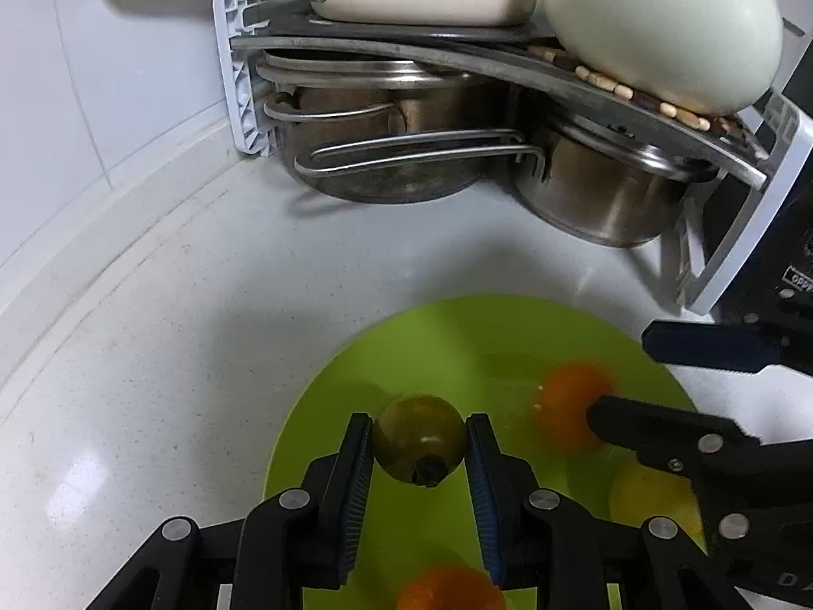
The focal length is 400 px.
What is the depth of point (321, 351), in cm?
21.3
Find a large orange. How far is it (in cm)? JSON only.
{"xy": [569, 406], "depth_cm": 15.8}
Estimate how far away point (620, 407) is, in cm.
11.2
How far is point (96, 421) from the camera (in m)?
0.171
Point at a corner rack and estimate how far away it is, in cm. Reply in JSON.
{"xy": [488, 46], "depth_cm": 19.6}
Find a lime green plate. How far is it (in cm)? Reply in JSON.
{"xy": [352, 396], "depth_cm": 18.0}
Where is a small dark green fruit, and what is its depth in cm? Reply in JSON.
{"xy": [420, 441], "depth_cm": 10.4}
